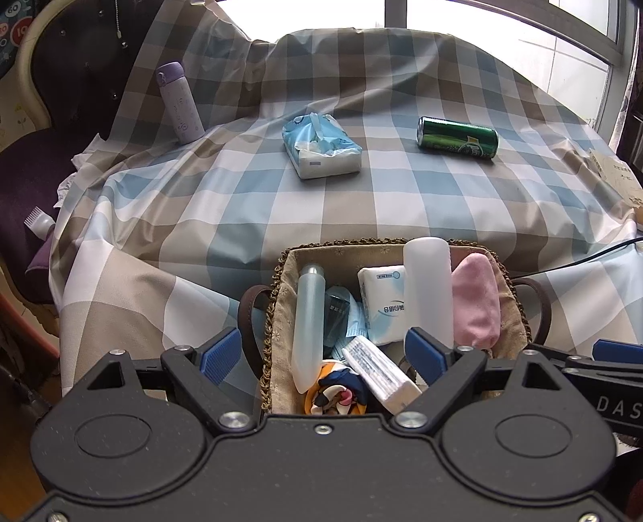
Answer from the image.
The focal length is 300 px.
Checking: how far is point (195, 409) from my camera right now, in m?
0.065
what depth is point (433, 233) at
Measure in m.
0.327
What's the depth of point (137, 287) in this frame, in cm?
18.6
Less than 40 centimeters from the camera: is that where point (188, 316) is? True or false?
true
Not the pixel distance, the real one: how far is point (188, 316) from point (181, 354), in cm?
14.7
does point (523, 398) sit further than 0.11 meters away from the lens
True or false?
false
